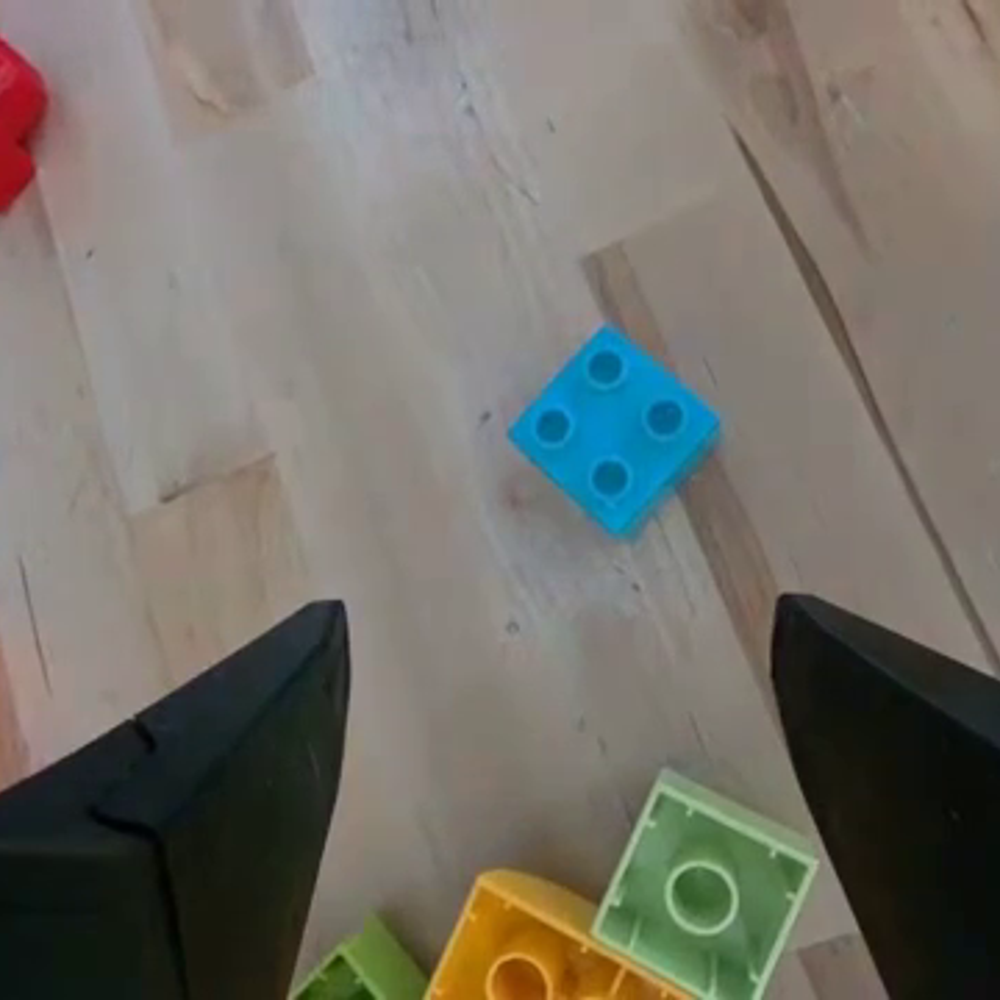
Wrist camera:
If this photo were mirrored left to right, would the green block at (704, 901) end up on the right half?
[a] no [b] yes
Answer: a
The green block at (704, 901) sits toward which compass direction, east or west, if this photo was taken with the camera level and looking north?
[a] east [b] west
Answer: a
